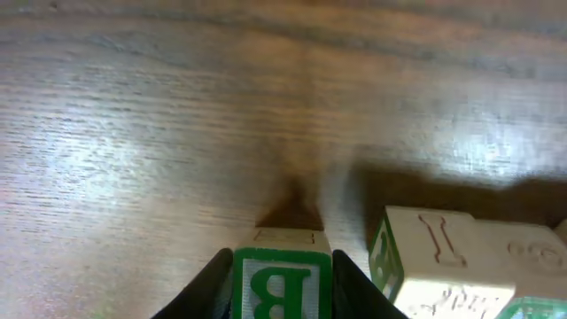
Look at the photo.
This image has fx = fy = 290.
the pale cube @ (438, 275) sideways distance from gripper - right by 0.04 m
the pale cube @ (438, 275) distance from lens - 0.08 m
